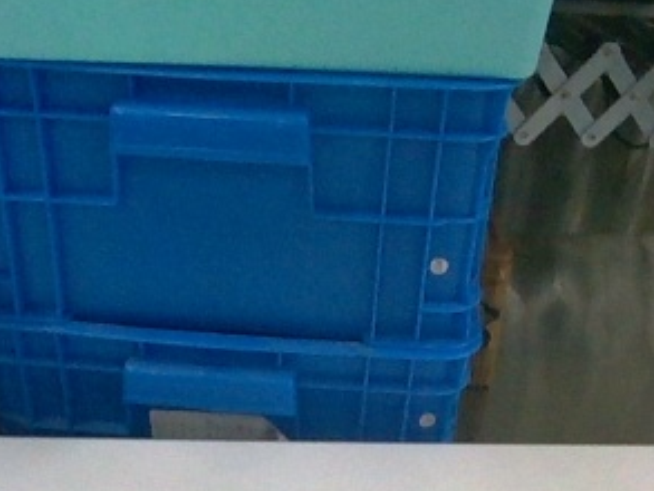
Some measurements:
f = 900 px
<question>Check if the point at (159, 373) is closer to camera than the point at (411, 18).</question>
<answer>no</answer>
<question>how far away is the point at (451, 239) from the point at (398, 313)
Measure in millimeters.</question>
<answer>~54 millimeters</answer>
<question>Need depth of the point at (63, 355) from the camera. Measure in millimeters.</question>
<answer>~534 millimeters</answer>
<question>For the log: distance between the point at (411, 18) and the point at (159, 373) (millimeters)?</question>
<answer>~247 millimeters</answer>
